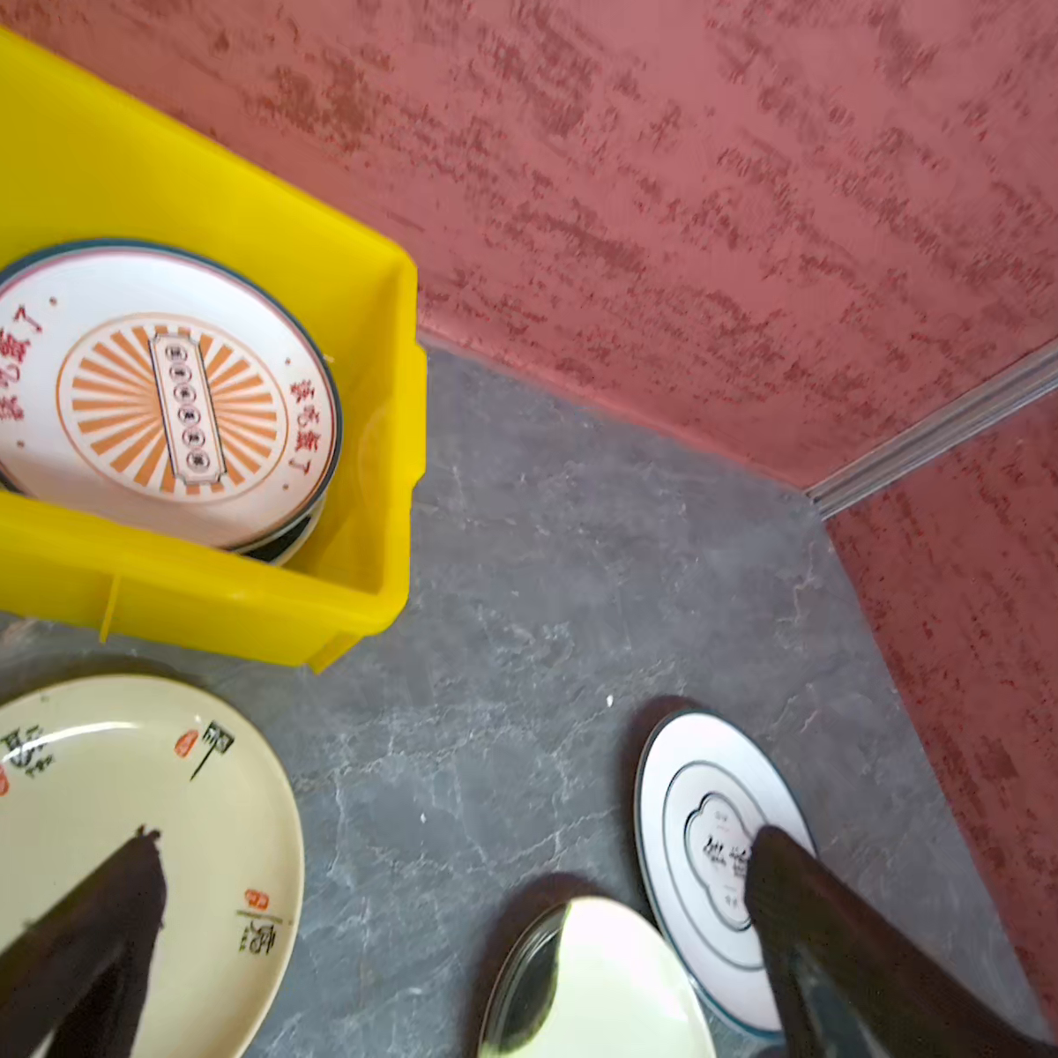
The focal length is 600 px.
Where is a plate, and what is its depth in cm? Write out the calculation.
Location: (711, 787)
Endpoints: (694, 982), (741, 732)
Apparent size = sqrt((741 - 694)^2 + (982 - 732)^2) = 254 px
True size: about 17.1 cm
Distance = focal length * true size / apparent size = 600 * 17.1 / 254 = 40.4 cm
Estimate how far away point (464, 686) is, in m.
0.367
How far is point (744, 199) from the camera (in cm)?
46.5
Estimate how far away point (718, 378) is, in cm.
63.0
